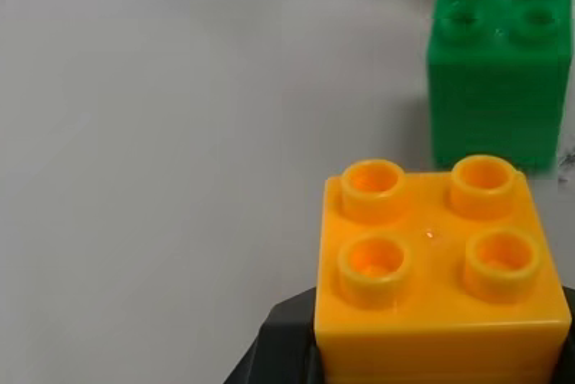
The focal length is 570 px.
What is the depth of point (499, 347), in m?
0.072
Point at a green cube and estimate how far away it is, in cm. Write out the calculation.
Location: (499, 49)
Opposite edges: (429, 65), (569, 65)
Apparent size = 569 - 429 = 140 px
True size ~ 2.8 cm
Depth = focal length * true size / apparent size = 570 * 2.8 / 140 = 11.4 cm
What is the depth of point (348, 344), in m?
0.071
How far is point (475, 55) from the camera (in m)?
0.115
